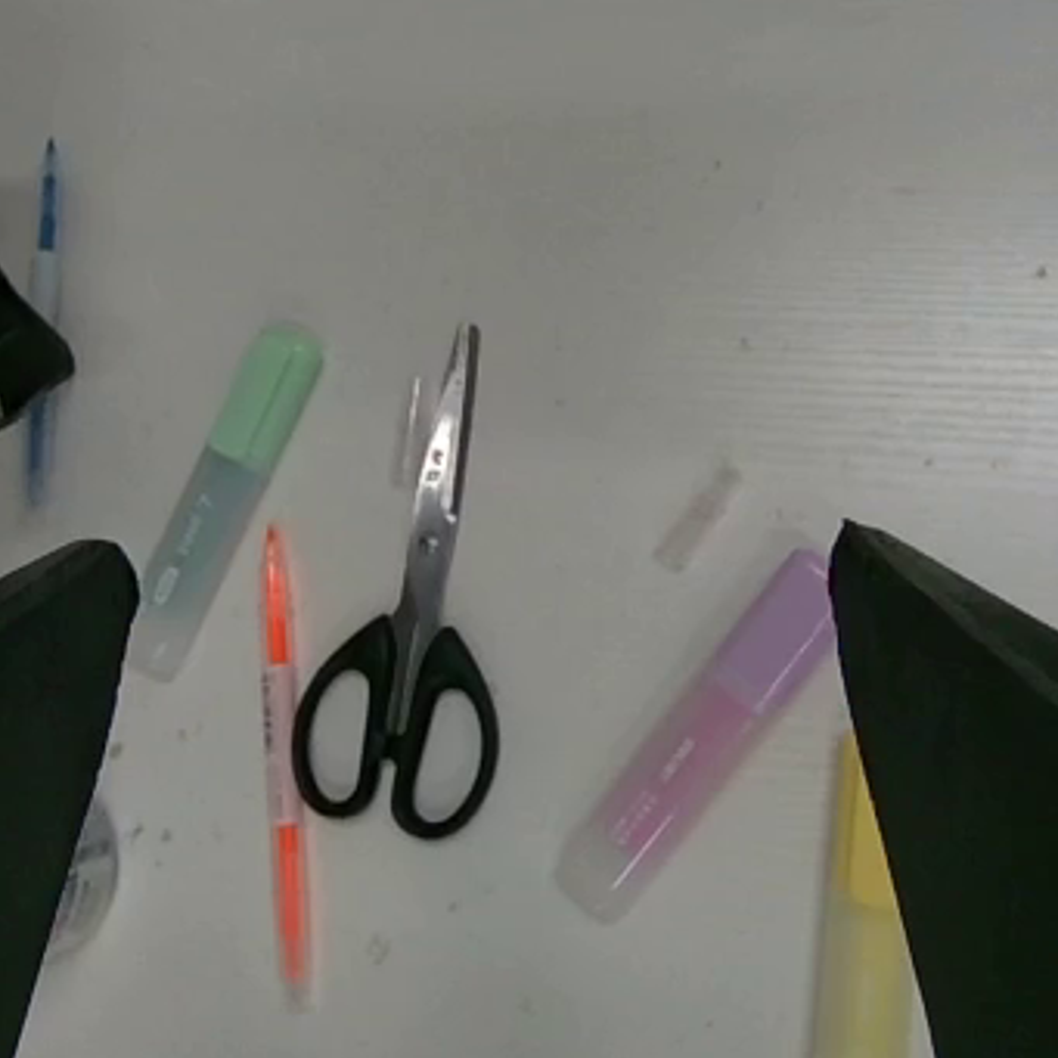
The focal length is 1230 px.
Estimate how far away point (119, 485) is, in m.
0.42
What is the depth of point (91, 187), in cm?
44.7
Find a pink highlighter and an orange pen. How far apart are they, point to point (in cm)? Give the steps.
Pink highlighter: at (718, 721), depth ≈ 34.1 cm
Orange pen: at (283, 749), depth ≈ 37.9 cm
Difference in the image plane ≈ 13.0 cm
Depth difference = 37.9 − 34.1 = 3.8 cm
Distance = √(difference in the image plane² + depth difference²) = √(13.0² + 3.8²) = 13.5 cm
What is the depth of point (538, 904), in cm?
35.4
